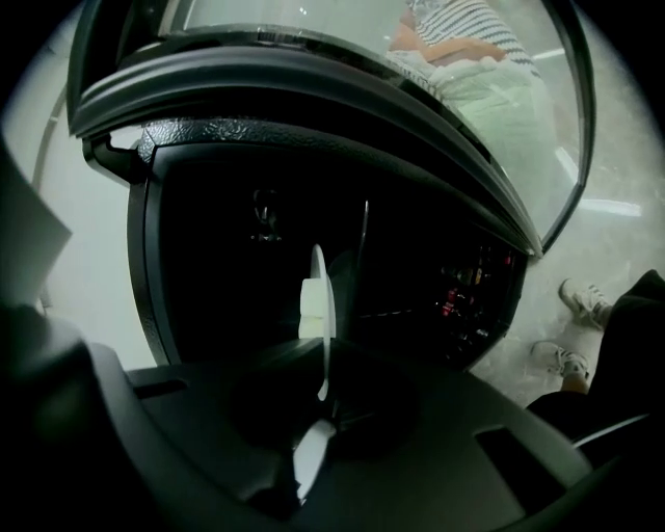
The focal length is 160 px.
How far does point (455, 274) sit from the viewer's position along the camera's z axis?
463 mm
